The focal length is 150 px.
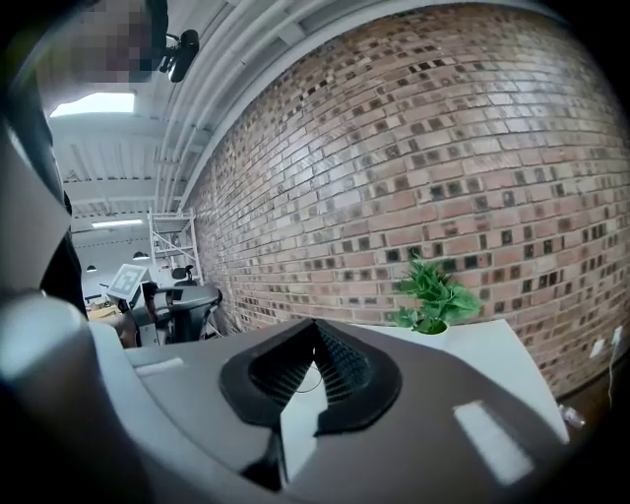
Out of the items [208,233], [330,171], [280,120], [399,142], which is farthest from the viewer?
[208,233]

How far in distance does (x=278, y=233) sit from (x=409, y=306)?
2.321 ft

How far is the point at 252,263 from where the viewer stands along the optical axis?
3.254ft

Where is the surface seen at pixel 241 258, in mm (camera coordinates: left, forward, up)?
(566, 1074, -75)

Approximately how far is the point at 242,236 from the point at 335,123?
915 millimetres

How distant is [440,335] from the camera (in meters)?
0.29

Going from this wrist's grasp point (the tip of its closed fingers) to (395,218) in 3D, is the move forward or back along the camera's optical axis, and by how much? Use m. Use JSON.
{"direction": "forward", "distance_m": 0.370}

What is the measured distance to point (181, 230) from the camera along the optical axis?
208.0 cm

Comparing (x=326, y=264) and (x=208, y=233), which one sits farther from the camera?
(x=208, y=233)

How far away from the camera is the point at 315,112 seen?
579mm

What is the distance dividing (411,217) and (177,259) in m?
3.59

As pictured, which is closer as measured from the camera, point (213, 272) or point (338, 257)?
point (338, 257)

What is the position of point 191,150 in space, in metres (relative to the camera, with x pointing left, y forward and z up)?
(1.618, 1.394, 1.289)

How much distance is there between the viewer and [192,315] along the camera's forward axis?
0.19m

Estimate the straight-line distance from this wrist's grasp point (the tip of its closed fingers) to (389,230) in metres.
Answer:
0.48

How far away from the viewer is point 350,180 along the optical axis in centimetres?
54.5

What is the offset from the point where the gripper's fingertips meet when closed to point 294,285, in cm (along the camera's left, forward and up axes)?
(10.4, 67.9, -14.9)

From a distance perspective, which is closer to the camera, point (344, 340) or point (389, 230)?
point (344, 340)

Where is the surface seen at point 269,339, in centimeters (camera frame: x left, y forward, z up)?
(2.6, 7.6, -5.2)

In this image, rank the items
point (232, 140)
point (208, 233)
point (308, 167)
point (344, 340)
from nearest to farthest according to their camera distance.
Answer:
point (344, 340) → point (308, 167) → point (232, 140) → point (208, 233)

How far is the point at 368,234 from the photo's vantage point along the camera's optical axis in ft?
1.76

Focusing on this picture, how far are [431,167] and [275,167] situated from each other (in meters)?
0.74

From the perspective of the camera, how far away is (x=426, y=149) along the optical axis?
1.233 feet

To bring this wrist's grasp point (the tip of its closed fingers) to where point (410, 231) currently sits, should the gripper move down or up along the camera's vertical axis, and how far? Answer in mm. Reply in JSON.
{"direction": "up", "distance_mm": 110}

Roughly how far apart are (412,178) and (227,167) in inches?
53.27

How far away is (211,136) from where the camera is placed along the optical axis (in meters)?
1.46

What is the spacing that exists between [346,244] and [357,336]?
526mm
